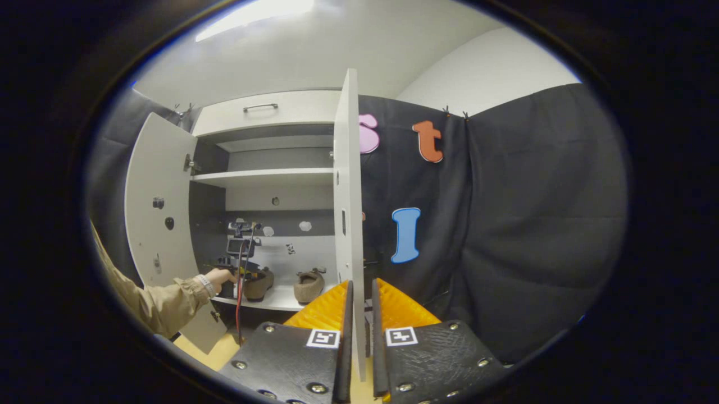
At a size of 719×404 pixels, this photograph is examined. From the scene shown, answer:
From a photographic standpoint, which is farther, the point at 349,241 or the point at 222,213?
the point at 222,213

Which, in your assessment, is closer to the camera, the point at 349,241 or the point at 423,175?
the point at 349,241

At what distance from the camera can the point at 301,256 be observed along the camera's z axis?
70.8 cm

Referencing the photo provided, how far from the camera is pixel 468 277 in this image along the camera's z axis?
874mm

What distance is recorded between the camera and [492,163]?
782 mm

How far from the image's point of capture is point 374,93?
1.862 metres

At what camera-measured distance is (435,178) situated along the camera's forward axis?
87.2 cm

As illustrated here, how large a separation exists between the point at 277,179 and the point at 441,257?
0.884 metres

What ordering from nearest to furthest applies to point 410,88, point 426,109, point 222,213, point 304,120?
1. point 304,120
2. point 222,213
3. point 426,109
4. point 410,88

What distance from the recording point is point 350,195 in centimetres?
19.9

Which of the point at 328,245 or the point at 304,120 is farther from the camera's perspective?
the point at 328,245

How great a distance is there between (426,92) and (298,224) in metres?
1.722

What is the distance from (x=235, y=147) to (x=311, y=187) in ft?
1.273

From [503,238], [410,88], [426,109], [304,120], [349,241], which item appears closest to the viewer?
[349,241]

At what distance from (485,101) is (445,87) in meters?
0.484

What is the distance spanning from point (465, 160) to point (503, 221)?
1.505ft

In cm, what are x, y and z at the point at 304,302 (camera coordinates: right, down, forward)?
(-17.0, 33.1, 45.4)

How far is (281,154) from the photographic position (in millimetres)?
689

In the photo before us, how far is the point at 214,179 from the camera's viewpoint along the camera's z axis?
417 mm

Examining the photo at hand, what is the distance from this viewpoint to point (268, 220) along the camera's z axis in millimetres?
687

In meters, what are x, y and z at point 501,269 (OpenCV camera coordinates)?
(0.757, 0.387, 0.692)

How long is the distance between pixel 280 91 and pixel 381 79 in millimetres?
1743

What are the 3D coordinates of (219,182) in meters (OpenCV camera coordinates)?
(-0.480, -0.094, 0.474)
